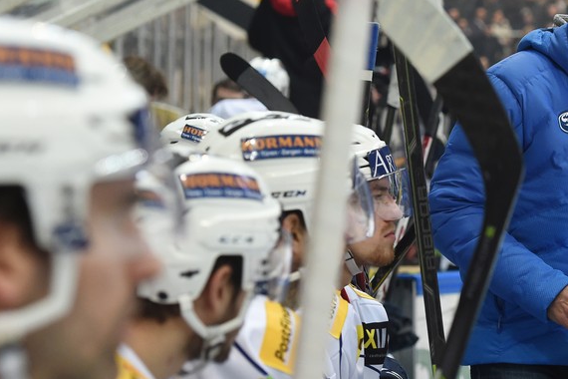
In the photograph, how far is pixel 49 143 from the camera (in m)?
1.62

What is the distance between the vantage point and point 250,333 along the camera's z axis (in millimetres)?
3290

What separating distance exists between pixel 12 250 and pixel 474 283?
0.90 m

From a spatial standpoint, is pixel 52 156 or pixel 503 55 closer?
pixel 52 156

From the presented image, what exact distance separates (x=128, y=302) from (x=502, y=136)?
0.69m

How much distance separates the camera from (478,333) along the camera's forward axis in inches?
180

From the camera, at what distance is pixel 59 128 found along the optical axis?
1632 mm

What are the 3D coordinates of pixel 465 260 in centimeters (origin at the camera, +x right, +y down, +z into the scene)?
(35, 14, 440)

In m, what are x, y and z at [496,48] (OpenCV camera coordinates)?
(2.31, -1.53, 25.13)

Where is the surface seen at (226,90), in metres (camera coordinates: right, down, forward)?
(-0.24, -0.42, 9.74)

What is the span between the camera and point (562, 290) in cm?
417

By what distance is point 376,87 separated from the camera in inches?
350

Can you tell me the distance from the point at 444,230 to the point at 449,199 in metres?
0.06

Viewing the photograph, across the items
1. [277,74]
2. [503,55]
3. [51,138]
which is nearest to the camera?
[51,138]

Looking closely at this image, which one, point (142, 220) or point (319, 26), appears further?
point (319, 26)

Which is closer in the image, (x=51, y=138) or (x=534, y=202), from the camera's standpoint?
(x=51, y=138)

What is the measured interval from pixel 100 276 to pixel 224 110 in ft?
22.1

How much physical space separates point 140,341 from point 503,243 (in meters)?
1.78

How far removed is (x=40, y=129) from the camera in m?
1.61

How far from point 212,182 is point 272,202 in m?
0.11

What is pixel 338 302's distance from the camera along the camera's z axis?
409 cm

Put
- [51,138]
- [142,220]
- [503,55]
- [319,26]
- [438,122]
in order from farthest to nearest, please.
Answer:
1. [503,55]
2. [438,122]
3. [319,26]
4. [142,220]
5. [51,138]

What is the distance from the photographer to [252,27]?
32.0ft
